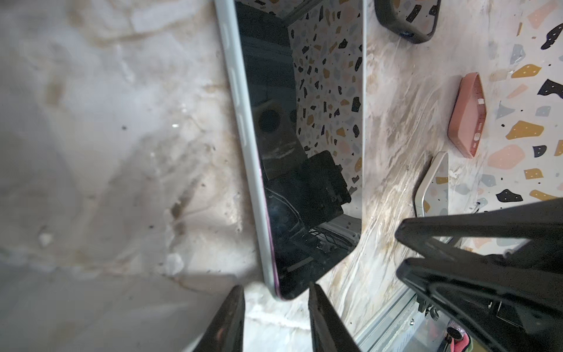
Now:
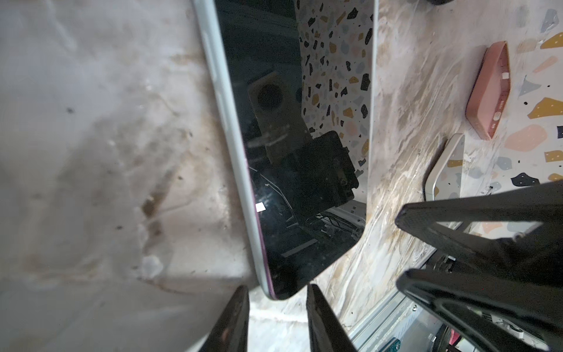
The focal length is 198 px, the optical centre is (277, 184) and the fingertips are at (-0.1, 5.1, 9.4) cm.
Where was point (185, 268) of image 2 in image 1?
[202, 267]
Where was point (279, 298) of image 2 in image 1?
[284, 298]
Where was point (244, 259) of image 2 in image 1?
[253, 261]
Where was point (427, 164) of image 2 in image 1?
[416, 179]
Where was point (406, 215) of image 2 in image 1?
[405, 229]
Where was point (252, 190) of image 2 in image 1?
[263, 197]
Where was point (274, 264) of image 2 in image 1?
[281, 265]
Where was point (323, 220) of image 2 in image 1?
[318, 237]
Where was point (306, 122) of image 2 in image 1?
[301, 141]
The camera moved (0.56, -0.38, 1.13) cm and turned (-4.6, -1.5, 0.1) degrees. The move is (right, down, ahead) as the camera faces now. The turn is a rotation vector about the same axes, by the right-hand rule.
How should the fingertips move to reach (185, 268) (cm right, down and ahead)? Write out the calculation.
Same point in image 1: (202, 267)
Lens distortion: small
With the camera's turn undone = (202, 267) rotated by (4.6, 1.5, -0.1) degrees = (210, 248)
Shift in x = 210 - 185 = 25 px
Pixels from centre = 210 - 277 = -67 px
Depth = (focal length × move right - pixels from centre × move ahead) / shift = (198 × 0.56 - (-67) × 1.13) / 25 = (110.88 - (-75.71)) / 25 = 186.59 / 25 = 7.5 cm
Right of the camera ≈ -3.5 cm
Down from the camera ≈ 2.9 cm
Offset = (right, down, depth) - fingertips = (-3.5, 2.9, 7.5) - (-0.1, 5.1, 9.4) = (-3.4, -2.2, -1.9) cm
If I closed now, would that point be between the fingertips? no
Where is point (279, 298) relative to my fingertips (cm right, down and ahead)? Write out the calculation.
Same point in image 1: (284, 298)
Lens distortion: small
With the camera's turn undone = (284, 298) rotated by (4.6, 1.5, -0.1) degrees = (289, 278)
Shift in y = 278 - 298 = -20 px
Pixels from centre = 278 - 184 = 94 px
Depth = (focal length × move down - pixels from centre × move ahead) / shift = (198 × (-0.38) - 94 × 1.13) / (-20) = (-75.24 - 106.22) / (-20) = -181.46 / (-20) = 9.1 cm
Right of the camera ≈ 0.1 cm
Down from the camera ≈ 4.9 cm
Offset = (right, down, depth) - fingertips = (0.1, 4.9, 9.1) - (-0.1, 5.1, 9.4) = (0.2, -0.2, -0.3) cm
If I closed now, would that point be between the fingertips? yes
